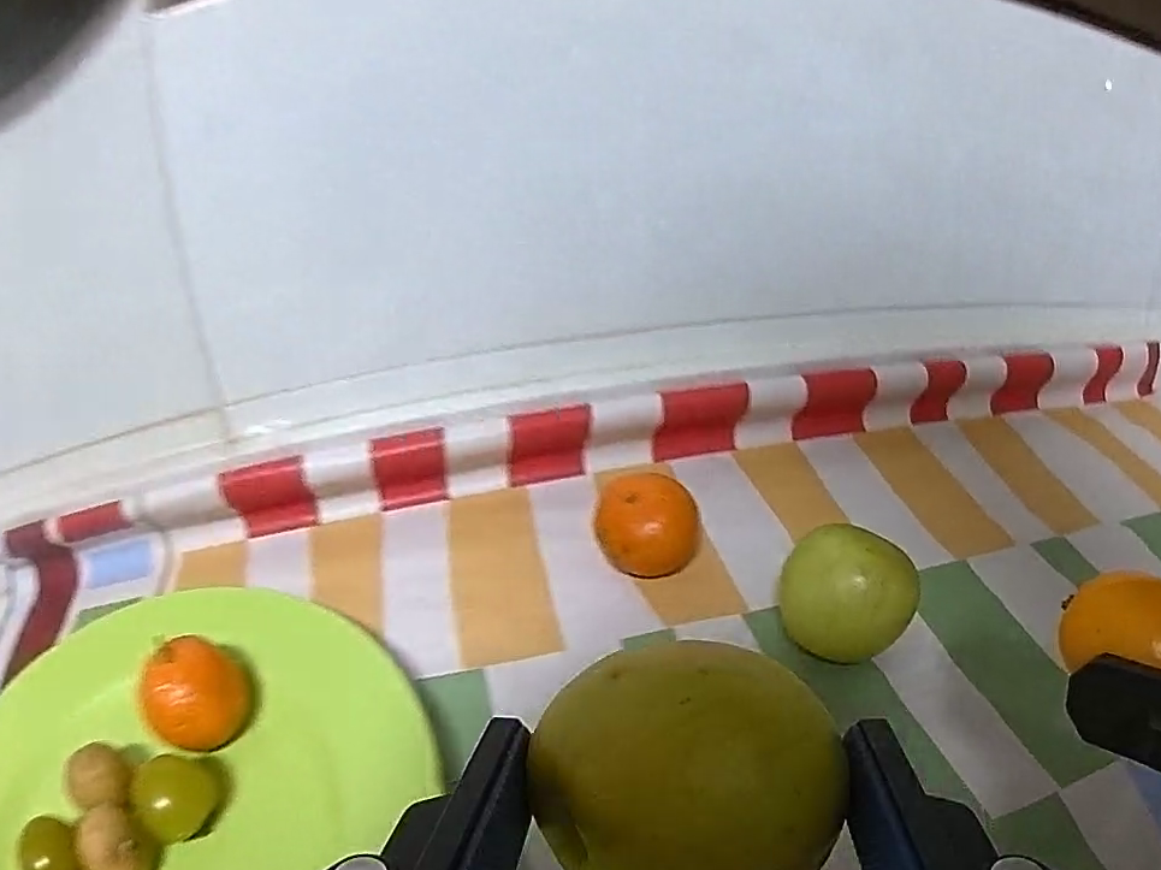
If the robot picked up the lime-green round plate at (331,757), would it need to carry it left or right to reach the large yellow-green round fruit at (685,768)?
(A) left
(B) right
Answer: B
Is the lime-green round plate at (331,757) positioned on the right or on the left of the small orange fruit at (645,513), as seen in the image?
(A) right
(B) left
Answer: B
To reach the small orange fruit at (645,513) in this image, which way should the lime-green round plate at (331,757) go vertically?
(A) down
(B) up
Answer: B
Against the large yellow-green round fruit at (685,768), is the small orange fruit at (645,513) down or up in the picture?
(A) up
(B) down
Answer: A
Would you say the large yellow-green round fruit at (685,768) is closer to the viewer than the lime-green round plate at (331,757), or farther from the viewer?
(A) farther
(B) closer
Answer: B
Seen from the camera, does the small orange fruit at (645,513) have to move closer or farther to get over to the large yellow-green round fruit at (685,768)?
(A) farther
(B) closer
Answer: B
